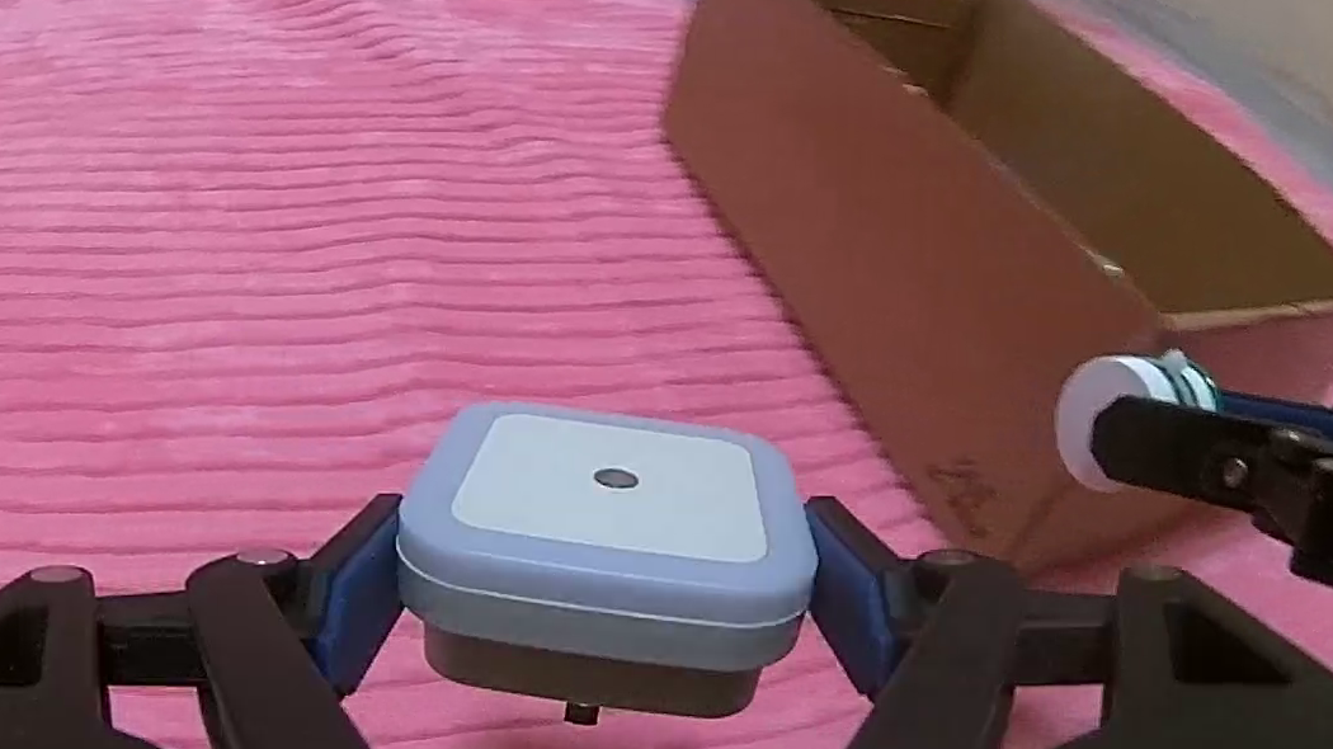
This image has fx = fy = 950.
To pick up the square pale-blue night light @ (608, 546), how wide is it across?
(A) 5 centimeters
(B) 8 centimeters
(A)
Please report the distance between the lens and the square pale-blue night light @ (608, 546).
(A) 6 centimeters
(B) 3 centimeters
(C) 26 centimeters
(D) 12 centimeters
(D)
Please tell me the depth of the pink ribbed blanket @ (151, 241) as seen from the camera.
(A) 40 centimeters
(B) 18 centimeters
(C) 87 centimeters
(A)
